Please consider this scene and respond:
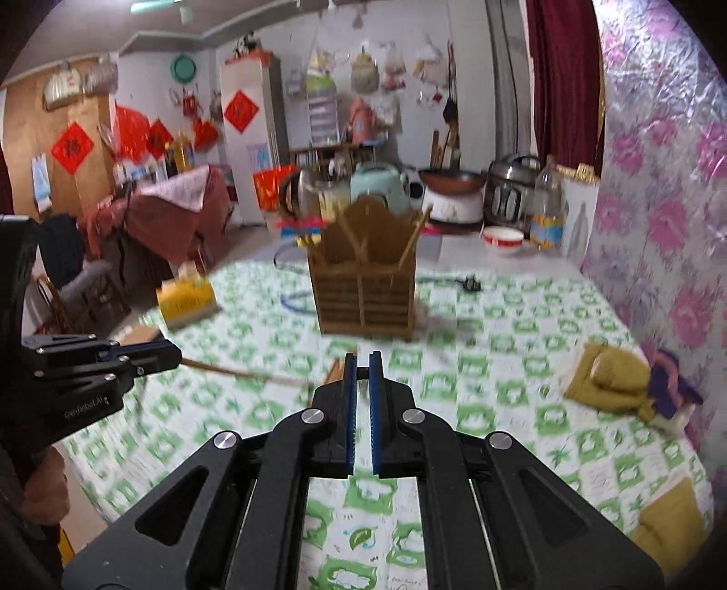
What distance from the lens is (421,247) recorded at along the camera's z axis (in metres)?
0.81

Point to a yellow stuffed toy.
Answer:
(609, 379)

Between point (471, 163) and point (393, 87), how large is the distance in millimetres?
948

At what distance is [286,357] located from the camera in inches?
14.87

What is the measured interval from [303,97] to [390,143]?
0.95m

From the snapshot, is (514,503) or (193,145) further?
(193,145)

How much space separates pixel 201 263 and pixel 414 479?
84.21 inches

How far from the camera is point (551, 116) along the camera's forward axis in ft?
2.36

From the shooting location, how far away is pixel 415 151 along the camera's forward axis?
2.22 metres

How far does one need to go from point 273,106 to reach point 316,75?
49.1cm

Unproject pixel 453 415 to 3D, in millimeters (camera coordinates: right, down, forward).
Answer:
(96, 135, 271)

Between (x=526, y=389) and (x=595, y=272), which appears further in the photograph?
(x=595, y=272)

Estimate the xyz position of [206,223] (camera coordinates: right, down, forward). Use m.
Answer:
(-1.180, -0.496, 1.809)

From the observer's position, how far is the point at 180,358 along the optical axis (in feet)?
0.54

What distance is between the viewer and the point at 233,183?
2563 millimetres

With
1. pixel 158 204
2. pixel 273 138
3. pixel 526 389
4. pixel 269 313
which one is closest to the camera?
pixel 526 389

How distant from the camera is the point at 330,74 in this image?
77.47 inches

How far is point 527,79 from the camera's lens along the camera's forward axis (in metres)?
1.48
